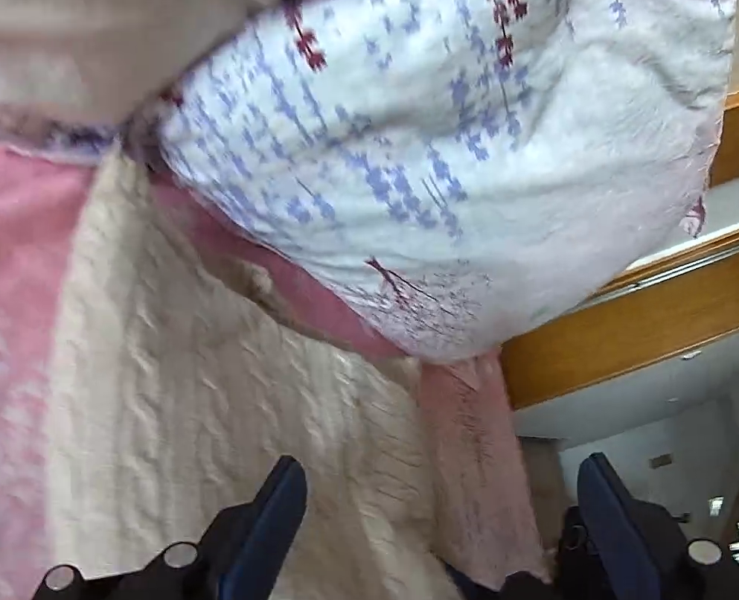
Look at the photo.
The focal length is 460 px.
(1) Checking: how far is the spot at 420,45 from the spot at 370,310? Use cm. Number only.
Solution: 19.5
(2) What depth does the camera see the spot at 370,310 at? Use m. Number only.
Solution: 0.330
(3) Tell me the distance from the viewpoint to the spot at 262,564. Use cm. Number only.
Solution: 8.3
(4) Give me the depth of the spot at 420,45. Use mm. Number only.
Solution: 176
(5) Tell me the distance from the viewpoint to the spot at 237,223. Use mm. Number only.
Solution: 256
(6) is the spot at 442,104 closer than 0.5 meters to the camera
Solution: yes
